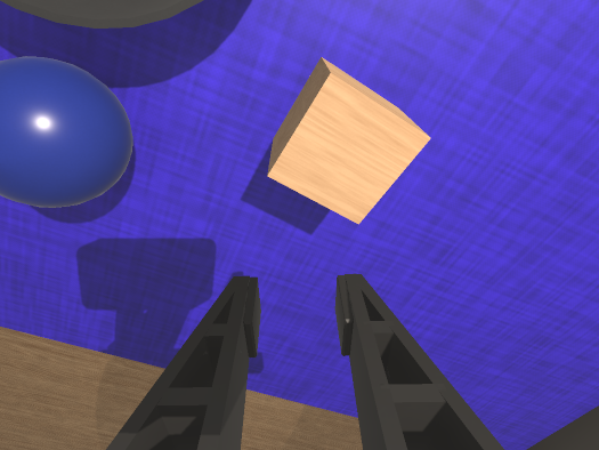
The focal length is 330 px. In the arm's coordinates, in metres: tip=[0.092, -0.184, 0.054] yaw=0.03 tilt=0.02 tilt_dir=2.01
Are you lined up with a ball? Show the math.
Ball: at (40, 131)
Spot straight below the gripper: (295, 178)
Gap right in the picture ≈ -0.095 m
Gap up in the picture ≈ 0.028 m
Picture right, in the arm's axes = (cos(yaw), sin(yaw)) = (cos(0.03), sin(0.03)) = (1.000, 0.030)
Picture up, in the arm's axes = (-sin(yaw), cos(yaw)) = (-0.030, 1.000)
Move = gap right * picture right + gap up * picture up = -0.095 * (1.000, 0.030) + 0.028 * (-0.030, 1.000) = (-0.096, 0.025) m
Target = tip + move = (0.092, -0.184) + (-0.096, 0.025) = (-0.004, -0.159) m
Distance to move = sqrt((-0.096)^2 + 0.025^2) = 0.099 m
Lined up (within 0.02 m)? 0.099 >= 0.02, so no
